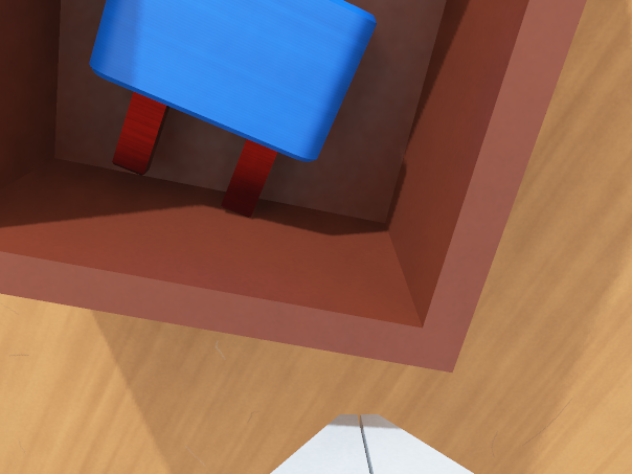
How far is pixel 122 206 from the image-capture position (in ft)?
0.346

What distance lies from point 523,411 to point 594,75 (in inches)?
3.43

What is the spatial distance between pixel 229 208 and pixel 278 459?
3.21 inches

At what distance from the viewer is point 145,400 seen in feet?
0.492

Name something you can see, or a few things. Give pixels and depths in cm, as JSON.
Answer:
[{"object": "plug", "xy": [231, 71], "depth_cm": 9.3}]

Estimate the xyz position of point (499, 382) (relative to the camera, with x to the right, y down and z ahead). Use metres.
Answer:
(0.048, 0.038, 0.149)

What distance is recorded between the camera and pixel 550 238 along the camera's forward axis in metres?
0.134

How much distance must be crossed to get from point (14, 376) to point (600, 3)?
0.530 feet

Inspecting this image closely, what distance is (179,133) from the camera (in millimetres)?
121

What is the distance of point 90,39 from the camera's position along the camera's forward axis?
4.48 inches

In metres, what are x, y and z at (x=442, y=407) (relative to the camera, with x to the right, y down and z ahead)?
(0.034, 0.046, 0.152)

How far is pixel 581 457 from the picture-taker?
0.159 meters

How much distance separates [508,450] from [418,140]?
96 mm

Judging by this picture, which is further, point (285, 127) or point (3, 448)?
point (3, 448)

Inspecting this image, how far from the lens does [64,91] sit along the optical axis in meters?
0.117

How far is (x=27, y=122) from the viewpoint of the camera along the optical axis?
10.7 cm

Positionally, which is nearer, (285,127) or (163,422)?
(285,127)

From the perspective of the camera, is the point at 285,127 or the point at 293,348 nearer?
the point at 285,127
